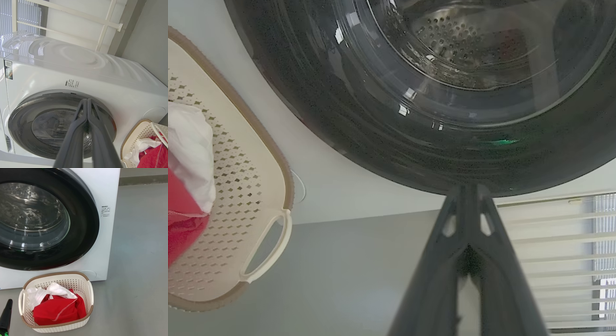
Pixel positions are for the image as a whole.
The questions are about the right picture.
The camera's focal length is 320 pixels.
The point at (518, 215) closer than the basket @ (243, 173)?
Nope.
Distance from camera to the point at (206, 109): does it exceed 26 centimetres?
Yep.
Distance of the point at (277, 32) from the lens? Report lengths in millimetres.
384 millimetres.
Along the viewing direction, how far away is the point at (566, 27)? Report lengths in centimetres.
34.3 centimetres.
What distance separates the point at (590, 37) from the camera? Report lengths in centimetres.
32.4 centimetres.
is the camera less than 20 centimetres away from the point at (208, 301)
Nope.
